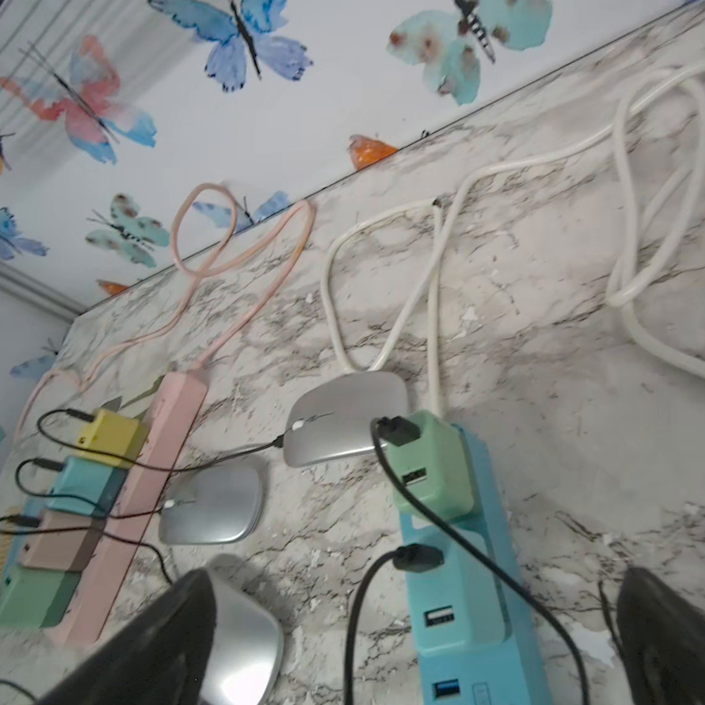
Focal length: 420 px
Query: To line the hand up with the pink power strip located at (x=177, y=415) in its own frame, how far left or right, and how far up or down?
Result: Left by 8.9 inches, down by 5.5 inches.
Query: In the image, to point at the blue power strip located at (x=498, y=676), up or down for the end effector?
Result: Down.
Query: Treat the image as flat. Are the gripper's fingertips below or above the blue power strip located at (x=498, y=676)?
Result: Above.
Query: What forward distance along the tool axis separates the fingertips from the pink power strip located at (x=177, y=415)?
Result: 11.0 inches.
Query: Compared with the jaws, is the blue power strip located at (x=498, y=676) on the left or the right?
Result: Right.
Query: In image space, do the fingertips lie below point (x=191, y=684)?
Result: No.
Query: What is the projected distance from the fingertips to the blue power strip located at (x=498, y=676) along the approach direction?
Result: 1.4 inches.
